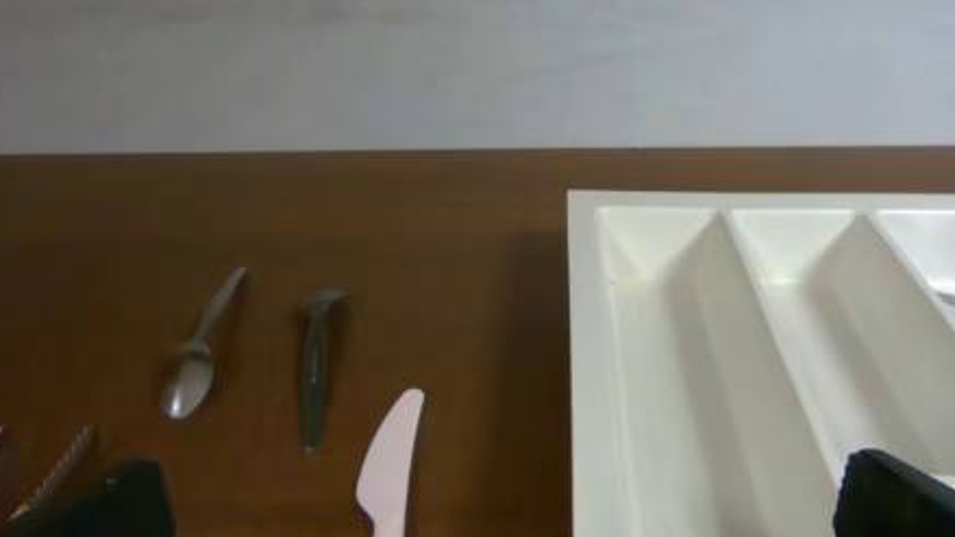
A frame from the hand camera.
Which way should a wrist camera swing, left or right, to re-center its view from the shiny metal spoon at (190,383) to the white knife at (383,483)?
[a] right [b] left
[a]
A hand reaching in from which edge of the photo is less likely to knock the shiny metal spoon at (190,383), left or right?
[a] left [b] right
[b]
If the gripper needs to reach the white knife at (383,483), does it go left or right from the camera's viewpoint?
[a] right [b] left
[b]
